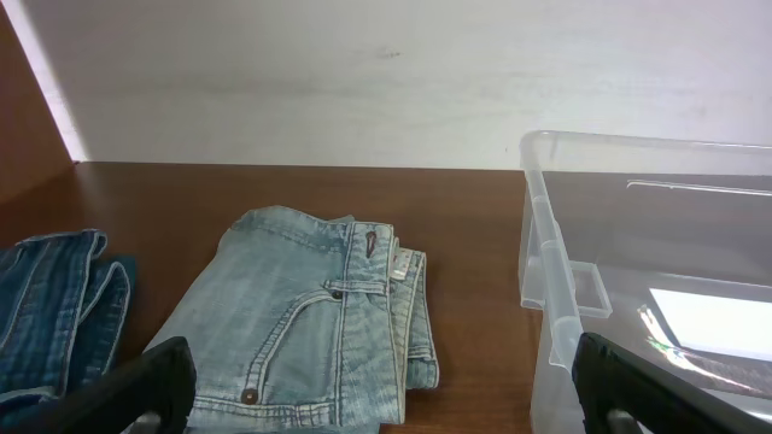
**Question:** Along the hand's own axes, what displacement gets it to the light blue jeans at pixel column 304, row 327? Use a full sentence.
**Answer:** The TCP reaches the light blue jeans at pixel column 304, row 327 after a tool-frame translation of 6.1 cm to the left, 12.8 cm down and 15.4 cm forward.

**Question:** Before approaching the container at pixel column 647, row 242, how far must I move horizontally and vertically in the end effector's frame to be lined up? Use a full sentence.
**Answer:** The in-plane displacement from the gripper axis to the container at pixel column 647, row 242 amounts to 25.7 cm to the right and 11.8 cm down.

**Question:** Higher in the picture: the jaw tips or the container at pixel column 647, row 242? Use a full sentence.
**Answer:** In the picture, the container at pixel column 647, row 242 appears higher than the jaw tips.

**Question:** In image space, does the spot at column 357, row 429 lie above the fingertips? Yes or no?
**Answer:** No.

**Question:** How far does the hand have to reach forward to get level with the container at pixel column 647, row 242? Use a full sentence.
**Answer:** Measured along the approach axis, the fingertips are short of the container at pixel column 647, row 242 by 26.4 cm.

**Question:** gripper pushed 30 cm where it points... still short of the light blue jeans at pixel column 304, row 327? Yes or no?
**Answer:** No

